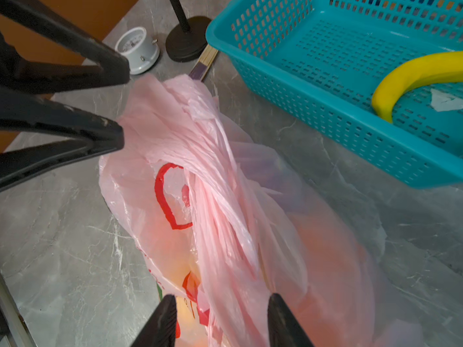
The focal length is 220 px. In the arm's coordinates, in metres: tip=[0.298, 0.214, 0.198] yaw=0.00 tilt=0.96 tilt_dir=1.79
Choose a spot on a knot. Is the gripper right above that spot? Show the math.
Knot: pixel (213, 192)
Where the gripper would land: (231, 302)
Gap right in the picture ≈ -0.005 m
Gap up in the picture ≈ 0.051 m
Picture right, in the arm's axes = (cos(yaw), sin(yaw)) = (cos(0.00), sin(0.00)) = (1.000, 0.000)
Picture up, in the arm's axes = (-sin(yaw), cos(yaw)) = (0.000, 1.000)
Move = gap right × picture right + gap up × picture up = -0.005 × (1.000, 0.000) + 0.051 × (0.000, 1.000) = (-0.005, 0.051) m
Target = tip + move = (0.298, 0.214) + (-0.005, 0.051) = (0.293, 0.265) m
Length of the move = √((-0.005)² + 0.051²) = 0.051 m
Lined up (within 0.02 m)? 0.051 ≥ 0.02, so no
